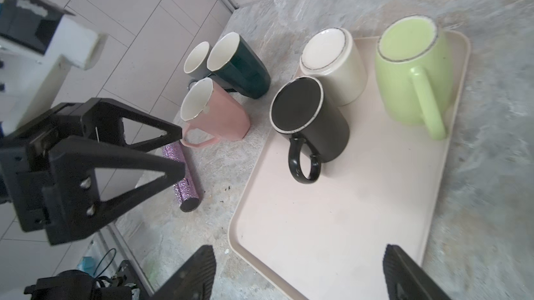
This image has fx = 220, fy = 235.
### Find the depth of the white mug at (331, 61). Answer in inches. Round it. Don't use digits.
eleven inches

### Figure out the distance from the fingertips to the green mug at (413, 57). Answer in inches. Round it. Don't use digits.
eight inches

### How much farther forward along the tool axis is the pale mug at (210, 111) than the fingertips? Answer in inches. Round it. Don't use digits.
eleven inches

### Is the gripper to the left of the glittery purple microphone at (184, 189) in the image?
no

### Tell me whether the black mug at (307, 117) is left or right of the end effector.
right

### For a straight-on approach to the white mug at (331, 61), what lateral and vertical repositioning does the gripper need first? Answer in inches. Round it. Don't use digits.
right by two inches / up by one inch

